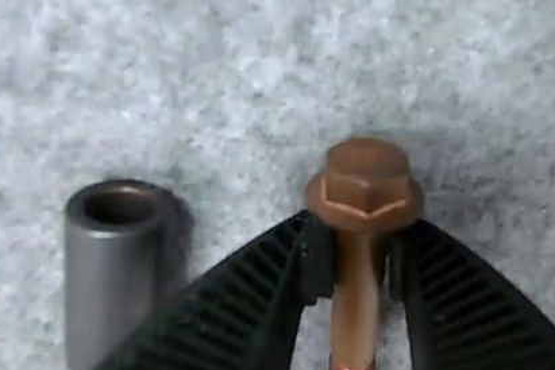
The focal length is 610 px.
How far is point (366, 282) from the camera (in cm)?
11.6
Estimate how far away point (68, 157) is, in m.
0.12
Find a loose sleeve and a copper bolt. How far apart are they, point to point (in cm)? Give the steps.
Loose sleeve: at (116, 258), depth ≈ 11.4 cm
Copper bolt: at (362, 197), depth ≈ 10.5 cm
Offset across the image ≈ 4.7 cm
Depth offset = 11.4 - 10.5 = 0.9 cm
Distance = √(offset across the image² + depth offset²) = √(4.7² + 0.9²) = 4.8 cm
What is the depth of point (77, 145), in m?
0.12
